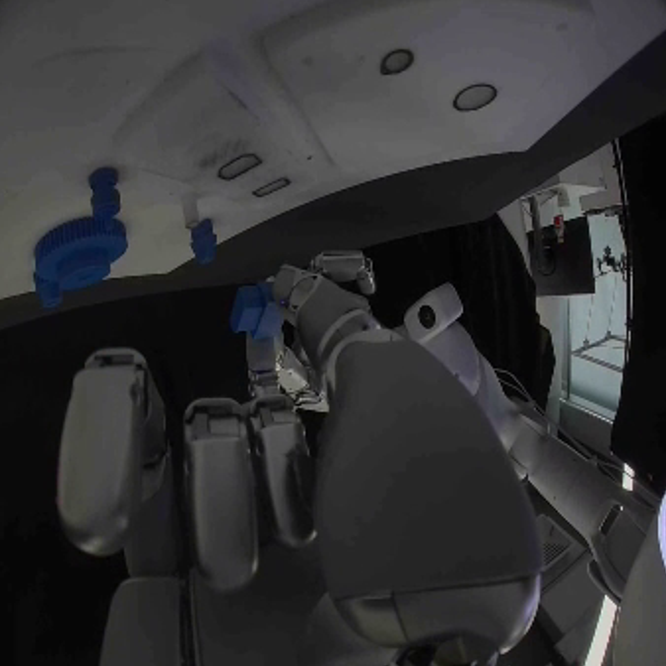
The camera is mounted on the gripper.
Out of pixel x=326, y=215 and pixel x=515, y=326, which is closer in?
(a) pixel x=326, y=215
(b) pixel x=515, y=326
a
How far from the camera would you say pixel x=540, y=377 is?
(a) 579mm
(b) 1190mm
b
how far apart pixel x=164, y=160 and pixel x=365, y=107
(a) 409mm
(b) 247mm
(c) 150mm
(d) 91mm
d
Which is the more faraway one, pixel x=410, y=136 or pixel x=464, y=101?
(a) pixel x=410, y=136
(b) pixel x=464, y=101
a
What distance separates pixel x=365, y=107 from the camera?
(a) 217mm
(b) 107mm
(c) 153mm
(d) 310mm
b
